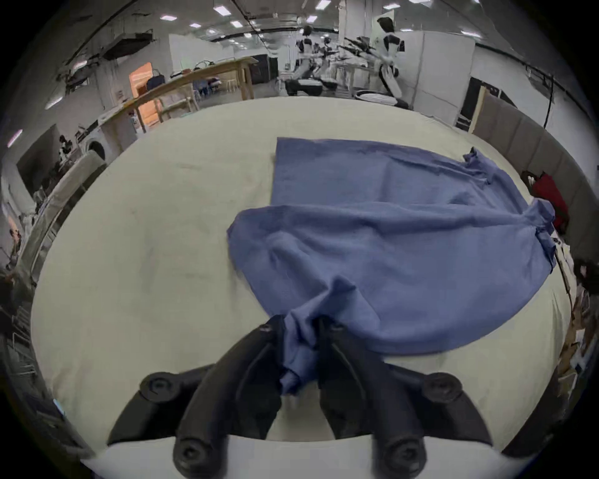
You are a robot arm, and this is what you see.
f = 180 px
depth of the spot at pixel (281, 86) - 2.56 metres
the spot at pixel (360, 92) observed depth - 1.72 metres
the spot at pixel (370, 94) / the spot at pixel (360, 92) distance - 0.19 metres
